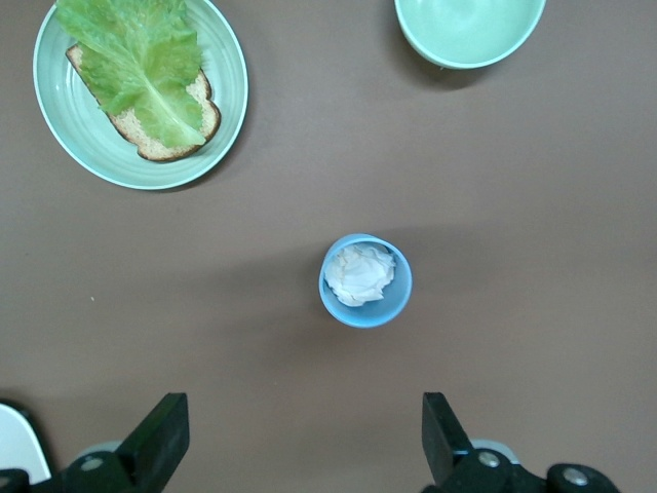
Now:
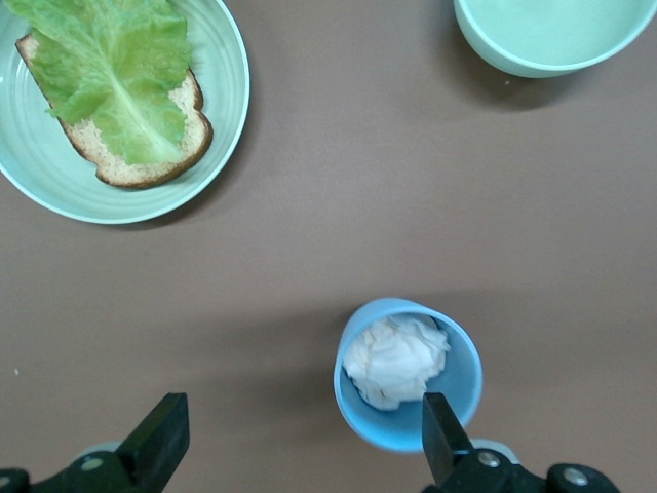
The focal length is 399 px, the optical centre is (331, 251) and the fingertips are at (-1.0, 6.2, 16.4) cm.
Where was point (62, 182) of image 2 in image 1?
[110, 158]
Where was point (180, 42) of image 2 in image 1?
[192, 48]
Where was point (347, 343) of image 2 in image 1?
[327, 264]
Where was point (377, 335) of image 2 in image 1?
[348, 259]
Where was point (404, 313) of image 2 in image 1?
[365, 242]
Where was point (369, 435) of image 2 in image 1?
[344, 320]
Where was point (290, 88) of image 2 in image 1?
[277, 78]
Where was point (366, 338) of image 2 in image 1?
[341, 261]
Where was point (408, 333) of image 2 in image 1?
[368, 256]
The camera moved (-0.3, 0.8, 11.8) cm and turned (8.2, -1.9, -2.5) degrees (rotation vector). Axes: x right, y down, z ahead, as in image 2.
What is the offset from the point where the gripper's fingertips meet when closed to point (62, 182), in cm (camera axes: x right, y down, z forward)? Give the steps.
In image 1: (110, 158)
Lens distortion: small
Corrected for the turn = (110, 158) rotated by (-8.2, 1.9, 2.5) degrees = (135, 209)
Shift in x = 135 - 62 = 73 px
Pixels from centre = 135 - 331 = -196 px
Depth = (focal length * move right - pixels from centre * move ahead) / shift = (399 * (-0.3) - (-196) * 11.8) / 73 = (-119.7 - (-2312.8)) / 73 = 2193.1 / 73 = 30.0 cm
Right of the camera: about -20.5 cm
Down from the camera: about -5.2 cm
From the fingertips = (right, down, depth) - fingertips = (-20.5, -5.2, 30.0) - (-1.0, 6.2, 16.4) = (-19.5, -11.4, 13.6) cm
Between the fingers? no
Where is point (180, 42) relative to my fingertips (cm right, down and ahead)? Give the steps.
In image 1: (192, 48)
Lens distortion: small
Corrected for the turn = (192, 48) rotated by (-8.2, 1.9, 2.5) degrees = (222, 112)
Shift in y = 112 - 42 = 70 px
Pixels from centre = 112 - 251 = -139 px
Depth = (focal length * move down - pixels from centre * move ahead) / shift = (399 * 0.8 - (-139) * 11.8) / 70 = (319.2 - (-1640.2)) / 70 = 1959.4 / 70 = 28.0 cm
Right of the camera: about -10.8 cm
Down from the camera: about -14.8 cm
From the fingertips = (right, down, depth) - fingertips = (-10.8, -14.8, 28.0) - (-1.0, 6.2, 16.4) = (-9.8, -21.0, 11.6) cm
Between the fingers? no
